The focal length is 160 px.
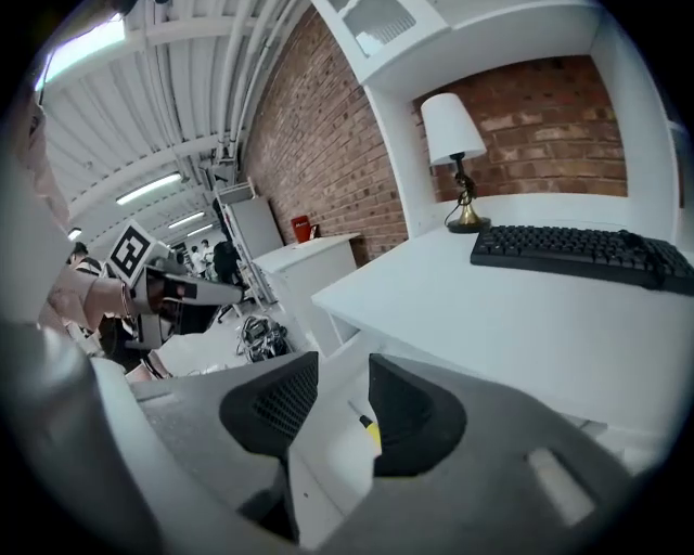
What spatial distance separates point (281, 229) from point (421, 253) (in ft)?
7.537

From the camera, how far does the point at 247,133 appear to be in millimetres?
1785

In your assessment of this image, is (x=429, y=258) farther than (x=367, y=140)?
No

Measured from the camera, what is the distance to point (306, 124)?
0.939 metres

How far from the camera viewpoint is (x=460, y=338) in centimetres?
12.3

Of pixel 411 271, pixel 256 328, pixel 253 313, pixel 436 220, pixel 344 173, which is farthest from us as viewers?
pixel 253 313

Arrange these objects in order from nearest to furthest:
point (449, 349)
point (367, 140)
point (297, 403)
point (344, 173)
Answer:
point (297, 403)
point (449, 349)
point (367, 140)
point (344, 173)

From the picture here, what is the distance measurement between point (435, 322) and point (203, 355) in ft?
7.168

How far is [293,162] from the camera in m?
1.284

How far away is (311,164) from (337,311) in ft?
4.251

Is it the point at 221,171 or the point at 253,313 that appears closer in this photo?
the point at 253,313

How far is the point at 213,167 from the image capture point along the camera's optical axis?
2.215m

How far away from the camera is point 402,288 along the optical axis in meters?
0.235

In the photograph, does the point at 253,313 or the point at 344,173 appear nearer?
the point at 344,173

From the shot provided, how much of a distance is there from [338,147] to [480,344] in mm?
1144

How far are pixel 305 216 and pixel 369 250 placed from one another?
79.4cm

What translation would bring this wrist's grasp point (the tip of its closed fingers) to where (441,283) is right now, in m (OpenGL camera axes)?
(0.146, 0.041, -0.106)

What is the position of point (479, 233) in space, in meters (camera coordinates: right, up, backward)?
(0.269, 0.083, -0.266)

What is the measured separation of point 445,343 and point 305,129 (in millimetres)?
1488

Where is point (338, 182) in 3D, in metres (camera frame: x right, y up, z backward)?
(-0.036, 0.622, -1.015)

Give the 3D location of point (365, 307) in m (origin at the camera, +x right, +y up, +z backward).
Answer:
(0.030, -0.044, -0.221)

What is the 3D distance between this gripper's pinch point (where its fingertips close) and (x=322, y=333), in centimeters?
94.3

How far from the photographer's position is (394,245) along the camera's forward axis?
922mm

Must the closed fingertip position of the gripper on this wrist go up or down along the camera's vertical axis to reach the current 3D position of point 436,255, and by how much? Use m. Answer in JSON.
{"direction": "up", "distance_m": 0.094}

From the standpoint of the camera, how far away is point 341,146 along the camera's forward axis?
0.851 metres

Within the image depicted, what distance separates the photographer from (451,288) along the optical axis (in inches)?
7.62

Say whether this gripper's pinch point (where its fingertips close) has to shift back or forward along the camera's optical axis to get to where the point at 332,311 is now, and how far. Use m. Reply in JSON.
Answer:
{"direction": "forward", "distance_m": 0.142}
